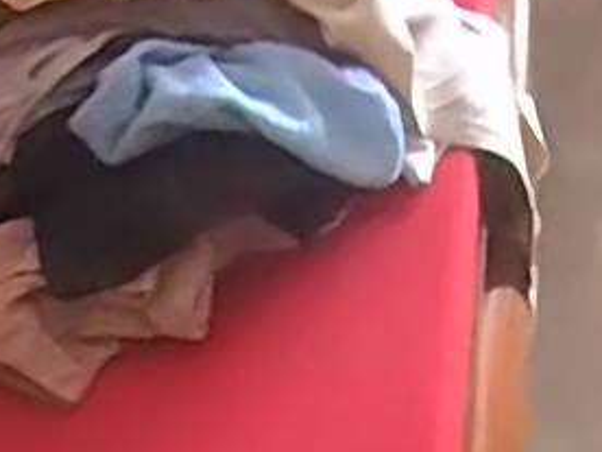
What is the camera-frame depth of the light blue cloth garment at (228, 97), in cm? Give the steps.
Opposite edges: (71, 129), (429, 161)
True size parallel to the image plane ≈ 22.0 cm
Apparent size = sqrt((429 - 71)^2 + (161 - 129)^2) = 359 px
Focal length ≈ 1290 px
Depth = focal length * true size / apparent size = 1290 * 22.0 / 359 = 79.1 cm
